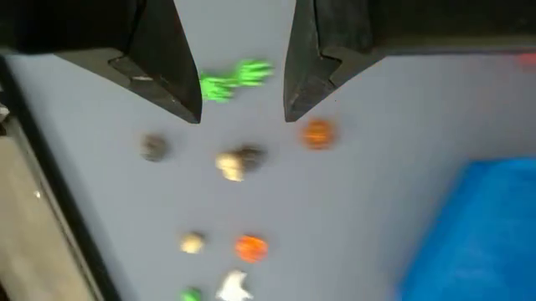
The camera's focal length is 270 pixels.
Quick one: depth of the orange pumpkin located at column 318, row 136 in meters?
0.204 m.

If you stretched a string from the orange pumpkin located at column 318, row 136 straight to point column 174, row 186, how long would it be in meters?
0.149 m.

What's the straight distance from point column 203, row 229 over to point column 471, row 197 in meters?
0.218 m.

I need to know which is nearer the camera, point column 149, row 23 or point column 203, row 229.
Point column 149, row 23.

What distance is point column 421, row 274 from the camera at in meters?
0.185 m.

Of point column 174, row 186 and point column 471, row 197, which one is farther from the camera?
Point column 174, row 186.

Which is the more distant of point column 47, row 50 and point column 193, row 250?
Point column 193, row 250.

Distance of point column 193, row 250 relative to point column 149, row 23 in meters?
0.237 m.

